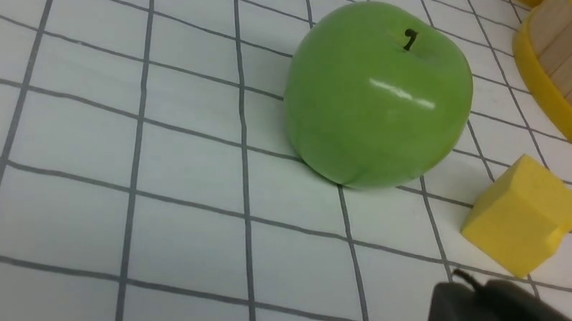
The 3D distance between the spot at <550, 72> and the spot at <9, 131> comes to 33.6 cm.
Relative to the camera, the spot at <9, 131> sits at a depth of 23.4 cm.
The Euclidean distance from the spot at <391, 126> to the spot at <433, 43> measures 4.4 cm.
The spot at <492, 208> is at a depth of 29.7 cm.
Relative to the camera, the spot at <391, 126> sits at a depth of 25.8 cm.
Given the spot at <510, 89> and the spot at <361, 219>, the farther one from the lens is the spot at <510, 89>.
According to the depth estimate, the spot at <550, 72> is 43.1 cm from the camera.
